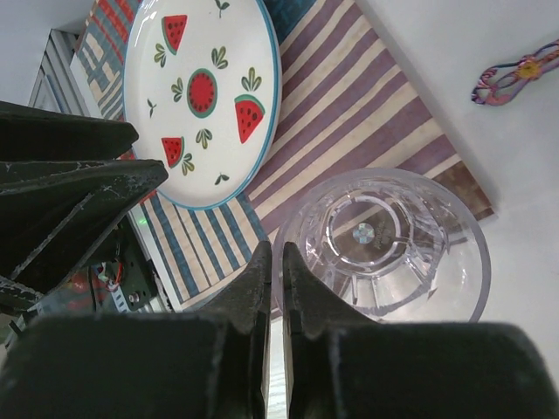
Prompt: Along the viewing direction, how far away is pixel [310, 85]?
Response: 0.243m

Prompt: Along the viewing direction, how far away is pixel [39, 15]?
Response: 0.462m

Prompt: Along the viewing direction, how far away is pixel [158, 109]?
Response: 0.343m

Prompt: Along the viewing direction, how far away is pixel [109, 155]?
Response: 0.190m

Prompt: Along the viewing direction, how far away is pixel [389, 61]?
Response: 0.203m

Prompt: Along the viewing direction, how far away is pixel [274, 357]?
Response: 0.308m

